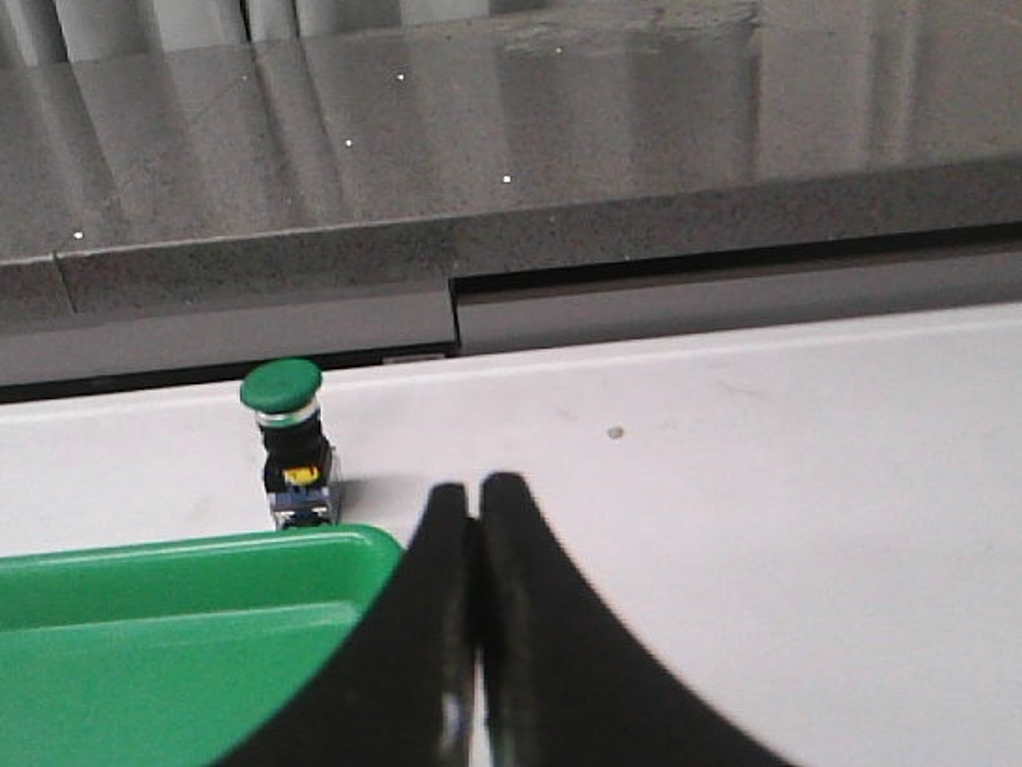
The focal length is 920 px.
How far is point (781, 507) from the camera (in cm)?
42.8
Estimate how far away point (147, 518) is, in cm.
47.0
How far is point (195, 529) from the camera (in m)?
0.46
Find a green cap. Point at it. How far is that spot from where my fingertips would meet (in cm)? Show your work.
Where the fingertips would meet: pixel (492, 548), depth ~ 11.7 cm
Green cap: pixel (276, 387), depth ~ 42.0 cm
Ahead = object depth - fingertip depth = 42.0 - 11.7 = 30.3 cm
Right of the fingertips ~ -9.0 cm
Down from the fingertips ~ 1.0 cm
Straight-line distance = sqrt(ahead**2 + right**2 + down**2) = sqrt(30.3**2 + (-9.0)**2 + 1.0**2) = 31.6 cm
